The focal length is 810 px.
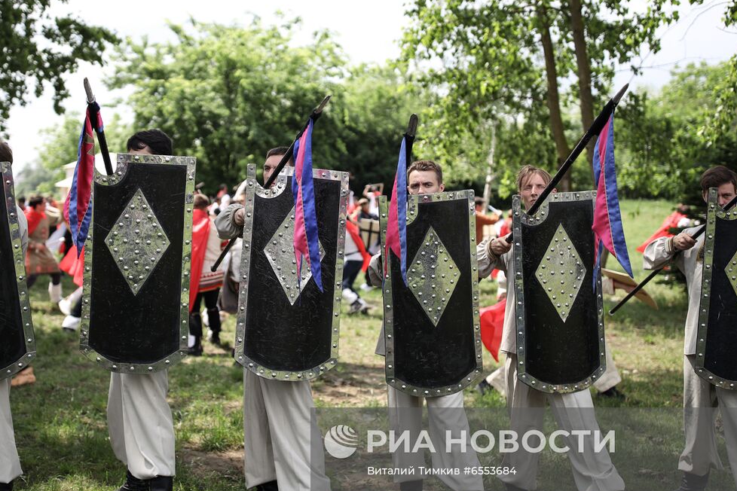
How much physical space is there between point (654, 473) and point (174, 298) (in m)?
3.30

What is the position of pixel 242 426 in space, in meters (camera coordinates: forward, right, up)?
(6.08, -0.95, -1.36)

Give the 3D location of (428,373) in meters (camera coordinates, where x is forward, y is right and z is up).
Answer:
(4.19, 0.30, -0.65)

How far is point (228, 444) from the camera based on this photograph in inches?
220

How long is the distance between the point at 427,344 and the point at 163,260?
1.40m

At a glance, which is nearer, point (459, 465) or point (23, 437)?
point (459, 465)

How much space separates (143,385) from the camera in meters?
4.03

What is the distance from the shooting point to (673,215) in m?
11.2

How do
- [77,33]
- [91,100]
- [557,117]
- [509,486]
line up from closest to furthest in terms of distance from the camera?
[91,100] < [509,486] < [557,117] < [77,33]

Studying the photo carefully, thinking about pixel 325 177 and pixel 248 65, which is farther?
pixel 248 65

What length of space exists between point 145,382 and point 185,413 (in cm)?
237

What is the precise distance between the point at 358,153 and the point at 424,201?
32174mm

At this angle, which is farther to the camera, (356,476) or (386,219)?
(356,476)

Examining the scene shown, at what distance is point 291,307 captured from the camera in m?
4.04

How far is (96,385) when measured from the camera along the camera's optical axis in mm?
7070

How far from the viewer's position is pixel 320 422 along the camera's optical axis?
20.2 feet

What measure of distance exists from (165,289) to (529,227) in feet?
6.15

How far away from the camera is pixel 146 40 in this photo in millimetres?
31915

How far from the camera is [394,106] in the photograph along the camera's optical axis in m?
37.4

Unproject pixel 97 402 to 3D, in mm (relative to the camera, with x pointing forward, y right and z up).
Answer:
(6486, -2197, -1275)

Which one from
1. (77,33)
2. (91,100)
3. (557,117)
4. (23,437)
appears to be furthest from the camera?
(77,33)

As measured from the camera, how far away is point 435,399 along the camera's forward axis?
4230mm

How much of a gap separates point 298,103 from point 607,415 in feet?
81.3
